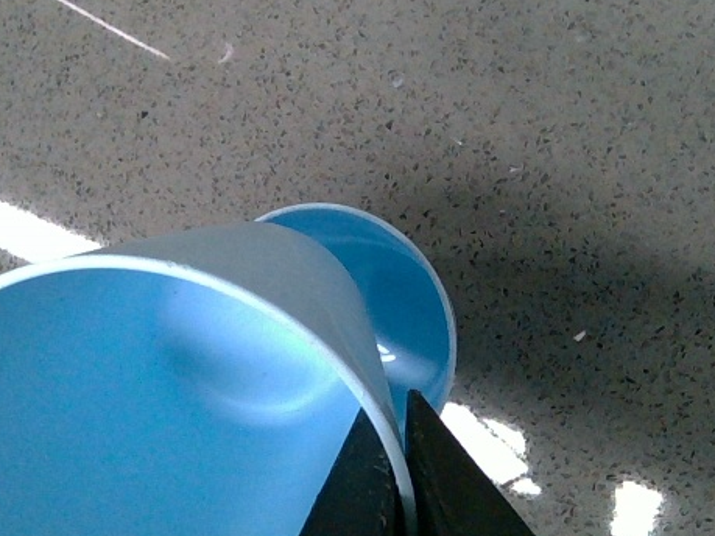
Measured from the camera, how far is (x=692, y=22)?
221 mm

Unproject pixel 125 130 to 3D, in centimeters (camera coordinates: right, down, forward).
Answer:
(-10.7, -6.4, 28.1)

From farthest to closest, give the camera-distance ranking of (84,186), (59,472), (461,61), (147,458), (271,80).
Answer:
(84,186) → (271,80) → (461,61) → (147,458) → (59,472)

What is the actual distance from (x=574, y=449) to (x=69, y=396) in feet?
0.568

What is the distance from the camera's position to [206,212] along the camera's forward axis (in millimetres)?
267

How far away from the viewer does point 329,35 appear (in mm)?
257

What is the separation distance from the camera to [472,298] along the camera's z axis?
23.6 centimetres

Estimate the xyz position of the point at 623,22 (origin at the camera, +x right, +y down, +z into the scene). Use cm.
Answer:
(9.5, -8.8, 22.7)

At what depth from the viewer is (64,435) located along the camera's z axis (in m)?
0.123

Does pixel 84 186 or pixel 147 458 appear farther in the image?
pixel 84 186

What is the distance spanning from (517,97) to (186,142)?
0.141 meters

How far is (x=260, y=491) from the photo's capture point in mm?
152

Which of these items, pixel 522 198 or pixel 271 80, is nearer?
pixel 522 198

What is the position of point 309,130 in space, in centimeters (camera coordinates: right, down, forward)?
(-2.0, -5.7, 25.7)

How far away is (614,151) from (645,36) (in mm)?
42

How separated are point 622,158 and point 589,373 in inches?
3.04

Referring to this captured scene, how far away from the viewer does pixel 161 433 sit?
150 mm

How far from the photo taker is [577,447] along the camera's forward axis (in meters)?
0.224

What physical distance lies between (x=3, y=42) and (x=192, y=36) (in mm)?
110

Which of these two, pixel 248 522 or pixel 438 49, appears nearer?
pixel 248 522

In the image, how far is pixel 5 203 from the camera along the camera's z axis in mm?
298

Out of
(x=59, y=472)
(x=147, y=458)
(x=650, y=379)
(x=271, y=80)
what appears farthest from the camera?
(x=271, y=80)

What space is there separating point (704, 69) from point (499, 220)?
8.6cm
